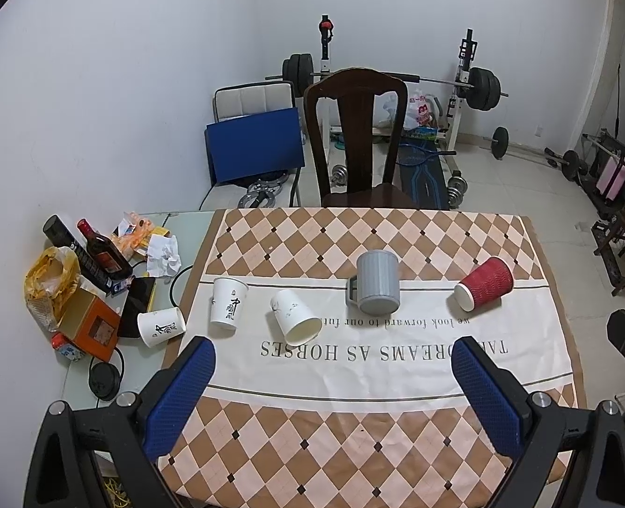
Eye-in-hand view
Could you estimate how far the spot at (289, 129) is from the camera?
The image puts the spot at (289, 129) at a depth of 124.5 cm.
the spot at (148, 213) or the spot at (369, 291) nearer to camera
Comparing how far the spot at (148, 213) and the spot at (369, 291) are from the camera, the nearer is the spot at (369, 291).
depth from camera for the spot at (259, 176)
The distance from the camera to the spot at (259, 176) is 134.5 cm.
